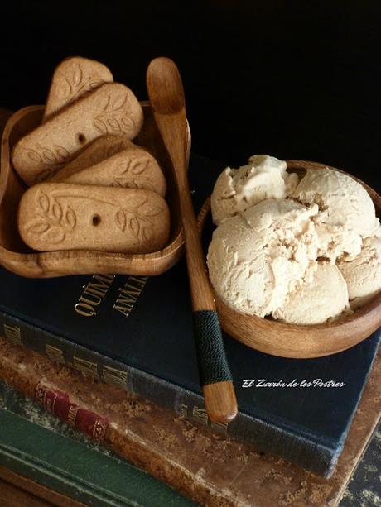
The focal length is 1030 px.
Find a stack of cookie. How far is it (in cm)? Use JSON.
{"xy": [89, 169], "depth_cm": 53.7}
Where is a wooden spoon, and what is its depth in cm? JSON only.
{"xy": [196, 264], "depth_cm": 51.6}
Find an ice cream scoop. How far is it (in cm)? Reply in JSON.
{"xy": [262, 255], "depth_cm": 49.4}
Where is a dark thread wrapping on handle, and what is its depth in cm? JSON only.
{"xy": [210, 348], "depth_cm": 48.9}
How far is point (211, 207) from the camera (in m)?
0.54
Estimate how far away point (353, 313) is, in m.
0.51
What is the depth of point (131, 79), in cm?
67.8
